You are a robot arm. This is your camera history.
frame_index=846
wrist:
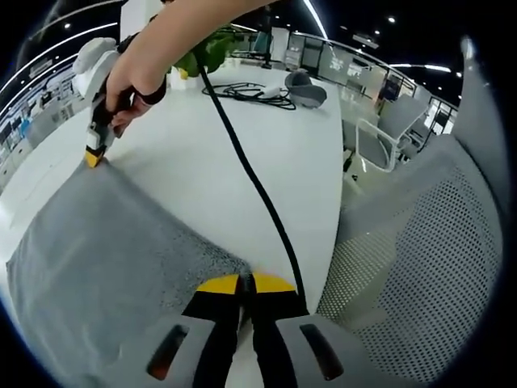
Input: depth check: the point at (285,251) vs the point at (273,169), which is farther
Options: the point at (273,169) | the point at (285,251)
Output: the point at (273,169)
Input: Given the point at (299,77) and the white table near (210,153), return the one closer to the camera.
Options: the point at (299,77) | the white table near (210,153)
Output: the white table near (210,153)
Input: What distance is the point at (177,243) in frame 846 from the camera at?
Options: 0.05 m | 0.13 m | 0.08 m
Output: 0.13 m
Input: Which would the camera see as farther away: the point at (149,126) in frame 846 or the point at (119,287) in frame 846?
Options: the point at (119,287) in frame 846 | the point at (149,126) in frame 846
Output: the point at (149,126) in frame 846
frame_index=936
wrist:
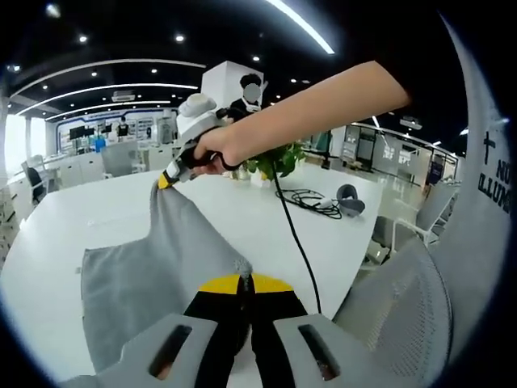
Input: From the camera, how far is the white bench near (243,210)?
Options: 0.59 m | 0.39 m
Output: 0.59 m
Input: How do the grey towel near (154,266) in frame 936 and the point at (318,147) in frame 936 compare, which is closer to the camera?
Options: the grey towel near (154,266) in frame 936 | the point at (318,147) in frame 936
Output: the grey towel near (154,266) in frame 936
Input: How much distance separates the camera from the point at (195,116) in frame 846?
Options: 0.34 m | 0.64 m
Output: 0.34 m
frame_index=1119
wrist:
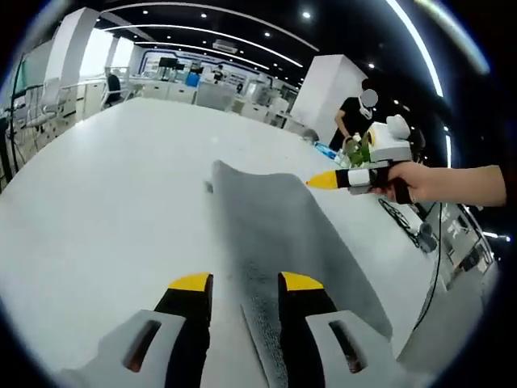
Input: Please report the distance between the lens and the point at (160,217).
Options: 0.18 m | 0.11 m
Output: 0.18 m
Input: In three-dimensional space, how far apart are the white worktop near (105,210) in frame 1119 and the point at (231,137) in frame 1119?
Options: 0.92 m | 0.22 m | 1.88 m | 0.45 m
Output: 0.45 m
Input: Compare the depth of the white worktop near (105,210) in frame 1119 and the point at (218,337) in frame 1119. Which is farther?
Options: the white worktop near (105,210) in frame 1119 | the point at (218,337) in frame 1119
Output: the white worktop near (105,210) in frame 1119
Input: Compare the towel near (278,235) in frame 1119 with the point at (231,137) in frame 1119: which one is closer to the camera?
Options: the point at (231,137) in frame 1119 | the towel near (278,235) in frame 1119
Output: the towel near (278,235) in frame 1119
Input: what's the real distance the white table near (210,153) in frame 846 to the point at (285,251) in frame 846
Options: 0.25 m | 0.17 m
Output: 0.17 m
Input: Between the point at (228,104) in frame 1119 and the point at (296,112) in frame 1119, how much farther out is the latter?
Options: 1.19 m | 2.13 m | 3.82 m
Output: 1.19 m
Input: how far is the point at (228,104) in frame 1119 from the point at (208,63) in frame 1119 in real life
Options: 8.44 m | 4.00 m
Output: 4.00 m
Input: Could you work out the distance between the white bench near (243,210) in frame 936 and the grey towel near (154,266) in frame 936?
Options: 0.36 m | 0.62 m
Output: 0.36 m
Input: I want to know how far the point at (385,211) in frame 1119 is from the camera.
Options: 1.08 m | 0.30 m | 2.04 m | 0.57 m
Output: 0.57 m
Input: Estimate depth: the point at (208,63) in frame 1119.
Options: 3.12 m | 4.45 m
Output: 4.45 m
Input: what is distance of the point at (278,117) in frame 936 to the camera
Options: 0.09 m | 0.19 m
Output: 0.19 m
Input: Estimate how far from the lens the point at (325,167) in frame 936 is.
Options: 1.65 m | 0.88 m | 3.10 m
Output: 1.65 m
